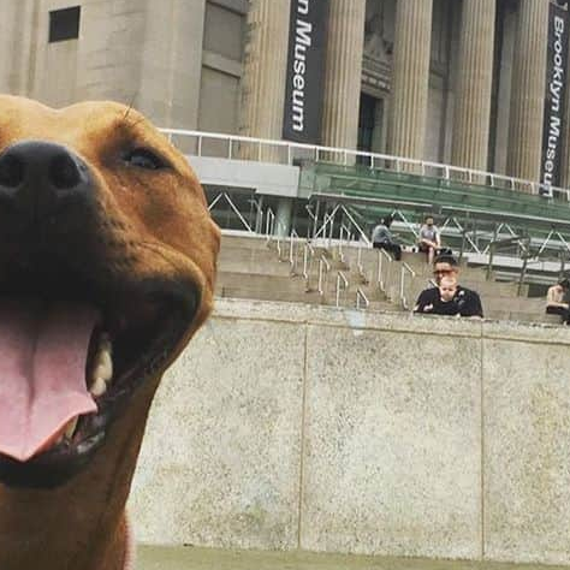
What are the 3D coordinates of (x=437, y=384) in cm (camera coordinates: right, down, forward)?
(114, 75, 864)

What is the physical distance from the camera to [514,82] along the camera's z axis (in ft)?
163

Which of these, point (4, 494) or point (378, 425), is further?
point (378, 425)

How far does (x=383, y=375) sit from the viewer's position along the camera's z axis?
28.2 ft

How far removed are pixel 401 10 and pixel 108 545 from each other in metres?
43.3

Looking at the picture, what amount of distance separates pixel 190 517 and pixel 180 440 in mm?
556

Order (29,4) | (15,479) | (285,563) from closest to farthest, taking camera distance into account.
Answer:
(15,479) < (285,563) < (29,4)

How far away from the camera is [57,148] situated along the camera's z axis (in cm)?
171

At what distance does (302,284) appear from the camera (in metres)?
18.9

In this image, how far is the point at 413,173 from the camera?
40.2m

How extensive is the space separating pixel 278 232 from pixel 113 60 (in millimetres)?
10697

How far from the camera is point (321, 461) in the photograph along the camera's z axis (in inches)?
328

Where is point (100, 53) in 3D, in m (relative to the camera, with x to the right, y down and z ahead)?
(-6.15, -7.64, 39.05)

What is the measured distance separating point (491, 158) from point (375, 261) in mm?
29580

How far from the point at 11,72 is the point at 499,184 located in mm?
18860

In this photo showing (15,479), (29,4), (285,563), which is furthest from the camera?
(29,4)

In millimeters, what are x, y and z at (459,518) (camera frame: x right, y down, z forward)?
(1284, 1716, 8374)

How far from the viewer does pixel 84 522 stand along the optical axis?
1.80 meters

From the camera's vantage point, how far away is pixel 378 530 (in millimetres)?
8281

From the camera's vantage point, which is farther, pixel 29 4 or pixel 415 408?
pixel 29 4

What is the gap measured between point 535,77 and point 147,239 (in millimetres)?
48889

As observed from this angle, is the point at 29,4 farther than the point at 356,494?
Yes

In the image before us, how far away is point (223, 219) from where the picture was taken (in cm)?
3290
